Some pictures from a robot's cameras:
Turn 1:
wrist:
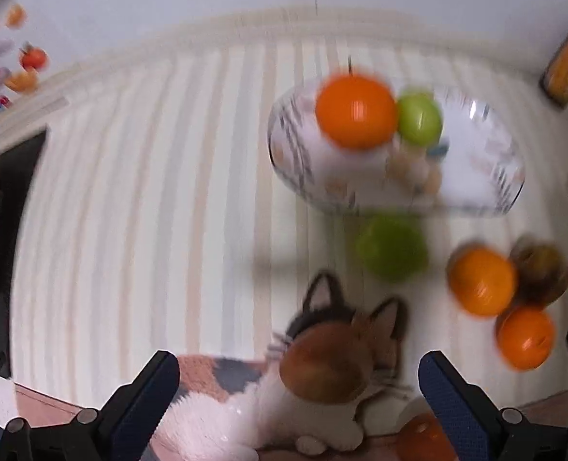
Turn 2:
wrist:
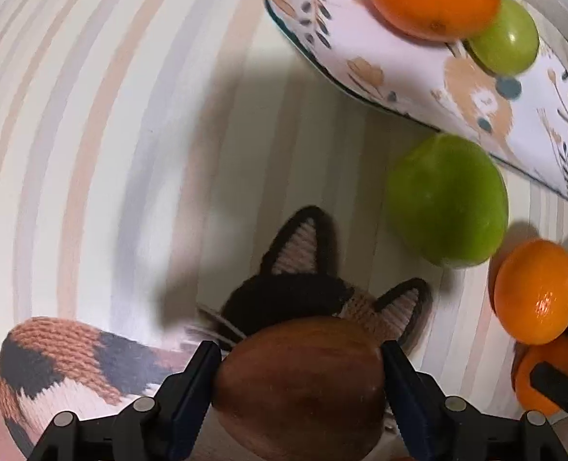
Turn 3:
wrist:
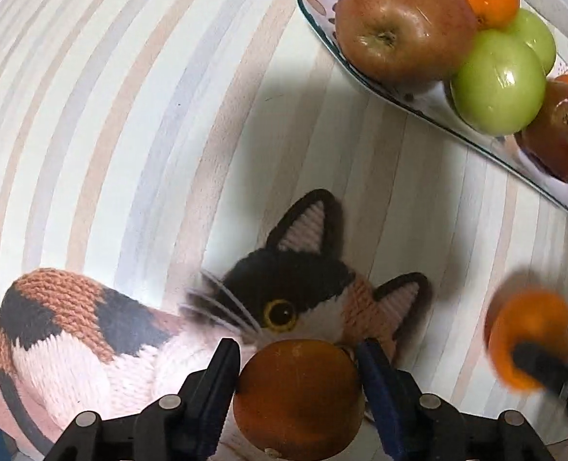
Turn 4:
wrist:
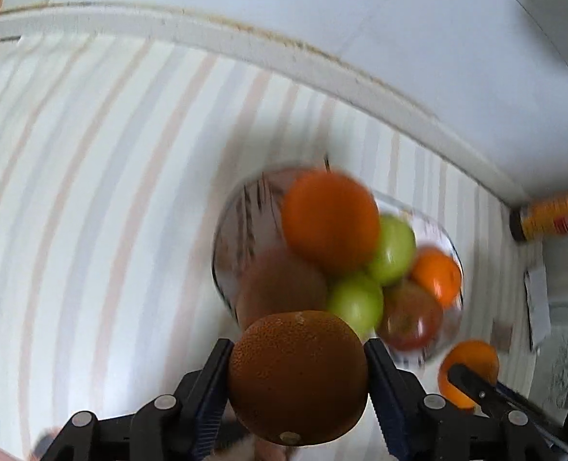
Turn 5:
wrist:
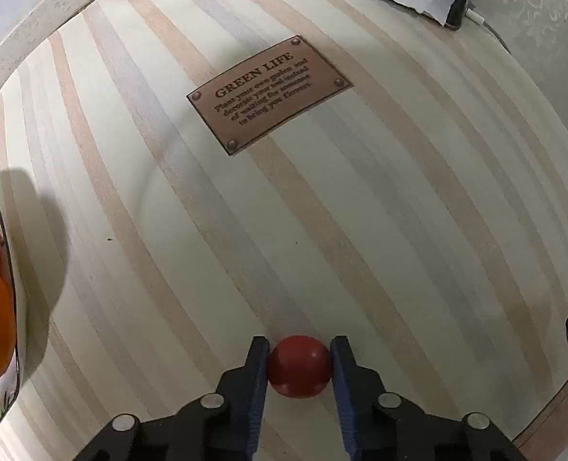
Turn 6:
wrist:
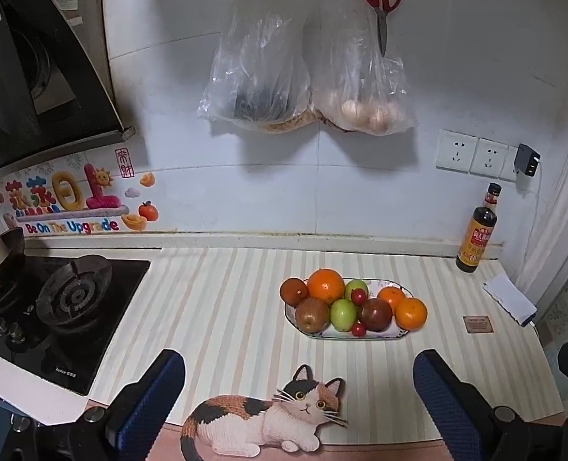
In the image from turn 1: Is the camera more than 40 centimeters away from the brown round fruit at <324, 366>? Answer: No
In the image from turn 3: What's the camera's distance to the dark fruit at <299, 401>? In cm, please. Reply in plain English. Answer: The range from the camera to the dark fruit at <299, 401> is 9.0 centimeters.
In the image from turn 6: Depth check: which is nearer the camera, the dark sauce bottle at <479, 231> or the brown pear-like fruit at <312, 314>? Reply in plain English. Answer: Comparing the dark sauce bottle at <479, 231> and the brown pear-like fruit at <312, 314>, the smaller distance from the camera belongs to the brown pear-like fruit.
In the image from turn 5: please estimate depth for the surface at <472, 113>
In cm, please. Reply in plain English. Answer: The surface at <472, 113> sits 13.8 centimeters from the camera.
